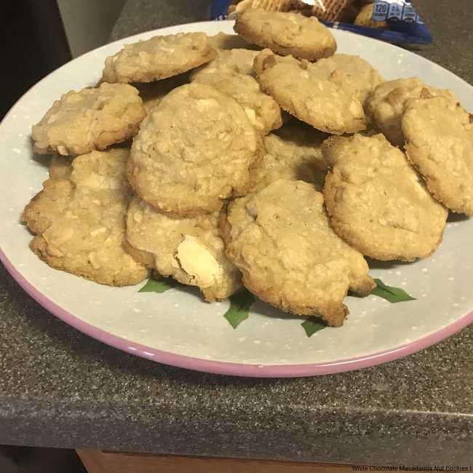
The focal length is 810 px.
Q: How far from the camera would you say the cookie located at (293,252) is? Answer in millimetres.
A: 376 millimetres
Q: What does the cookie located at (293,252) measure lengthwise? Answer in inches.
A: 2.9 inches
